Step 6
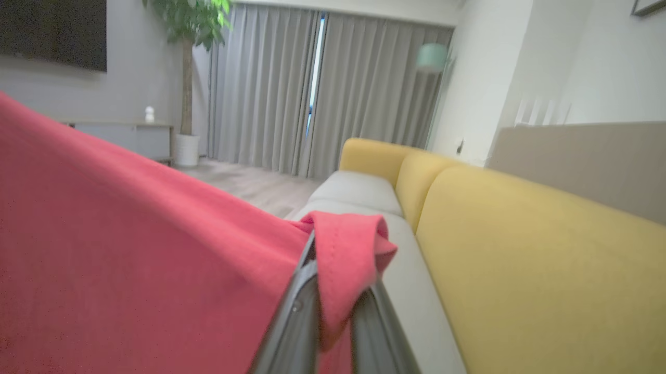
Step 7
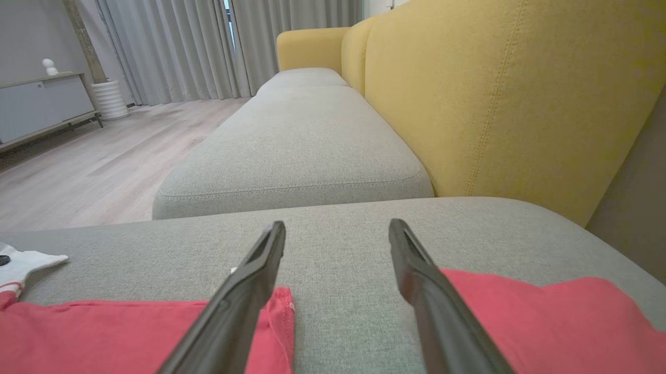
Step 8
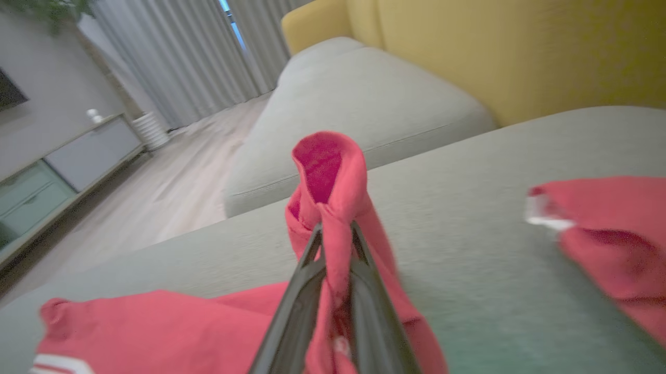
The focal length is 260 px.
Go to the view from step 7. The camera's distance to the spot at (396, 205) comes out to 1ft.
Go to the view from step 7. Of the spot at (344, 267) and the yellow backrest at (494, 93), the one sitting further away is the yellow backrest at (494, 93).
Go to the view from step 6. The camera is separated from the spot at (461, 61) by 7ft.
